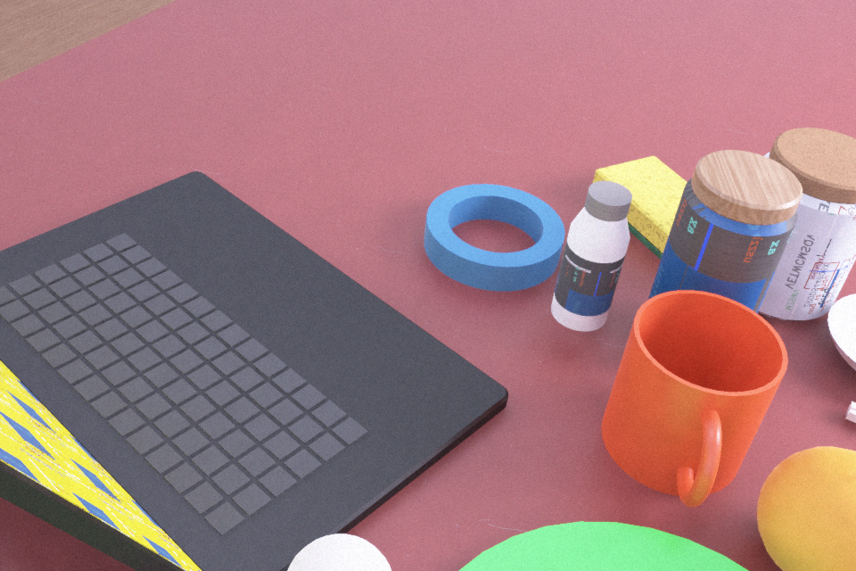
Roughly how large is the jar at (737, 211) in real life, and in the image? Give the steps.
Actual size ≈ 9.6 cm
Edges: (711, 292), (756, 153)
Apparent size = √((756 − 711)² + (292 − 153)²) = 146 px
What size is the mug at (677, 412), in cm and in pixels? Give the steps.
Actual size ≈ 12.7 cm
Edges: (643, 483), (731, 300)
Apparent size = √((731 − 643)² + (483 − 300)²) = 203 px
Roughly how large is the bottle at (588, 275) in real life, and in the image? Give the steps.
Actual size ≈ 11.3 cm
Edges: (575, 329), (612, 182)
Apparent size = √((612 − 575)² + (329 − 182)²) = 152 px
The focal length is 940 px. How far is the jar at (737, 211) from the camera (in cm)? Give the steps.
Distance = focal length × actual size ÷ apparent size = 940 × 9.6 ÷ 146 = 61.8 cm
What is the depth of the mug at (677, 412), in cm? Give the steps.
Distance = focal length × actual size ÷ apparent size = 940 × 12.7 ÷ 203 = 58.8 cm
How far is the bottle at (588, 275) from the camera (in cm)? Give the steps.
Distance = focal length × actual size ÷ apparent size = 940 × 11.3 ÷ 152 = 69.9 cm
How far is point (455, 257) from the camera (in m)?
0.707
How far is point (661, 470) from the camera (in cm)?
57.0
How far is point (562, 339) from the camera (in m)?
0.680
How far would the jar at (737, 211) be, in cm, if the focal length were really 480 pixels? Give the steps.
Distance = focal length × actual size ÷ apparent size = 480 × 9.6 ÷ 146 = 31.6 cm
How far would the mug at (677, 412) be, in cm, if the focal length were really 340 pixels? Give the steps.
Distance = focal length × actual size ÷ apparent size = 340 × 12.7 ÷ 203 = 21.3 cm
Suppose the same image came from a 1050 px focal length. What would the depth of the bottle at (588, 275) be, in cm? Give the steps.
Distance = focal length × actual size ÷ apparent size = 1050 × 11.3 ÷ 152 = 78.1 cm
